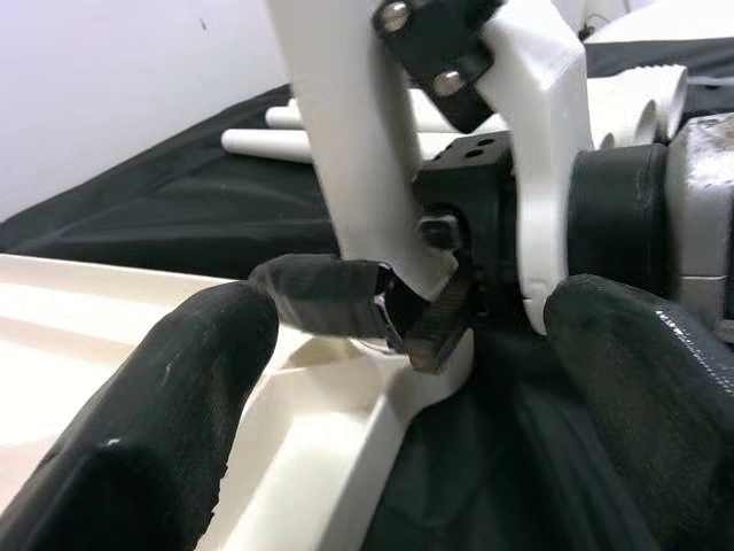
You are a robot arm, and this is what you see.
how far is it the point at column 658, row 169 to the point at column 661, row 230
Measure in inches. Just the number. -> 0.6
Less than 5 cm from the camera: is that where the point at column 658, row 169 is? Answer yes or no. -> no
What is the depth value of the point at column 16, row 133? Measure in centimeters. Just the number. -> 46.6
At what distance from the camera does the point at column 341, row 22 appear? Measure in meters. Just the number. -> 0.113
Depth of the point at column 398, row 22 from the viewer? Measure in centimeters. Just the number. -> 10.1
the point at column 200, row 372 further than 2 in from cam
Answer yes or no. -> yes
